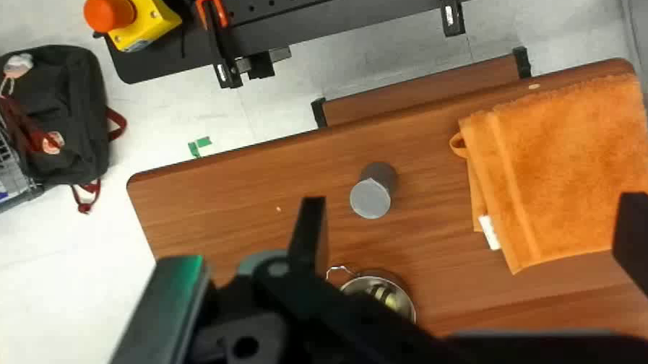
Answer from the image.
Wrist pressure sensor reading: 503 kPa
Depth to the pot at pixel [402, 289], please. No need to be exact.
61 centimeters

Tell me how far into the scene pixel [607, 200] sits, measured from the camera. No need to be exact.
52 centimeters

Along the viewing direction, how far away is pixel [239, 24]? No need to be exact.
61 centimeters

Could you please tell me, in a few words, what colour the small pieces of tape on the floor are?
They are green.

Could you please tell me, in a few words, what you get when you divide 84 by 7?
It is 12.

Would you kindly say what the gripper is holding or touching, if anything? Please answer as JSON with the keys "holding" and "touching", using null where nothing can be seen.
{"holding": null, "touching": null}

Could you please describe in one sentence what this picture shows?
The picture looks down past a dark gripper at a wooden table with a folded towel, a grey cylindrical object and a partly hidden metal pot, with a backpack on the floor beside it.

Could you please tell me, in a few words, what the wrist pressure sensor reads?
503 kPa

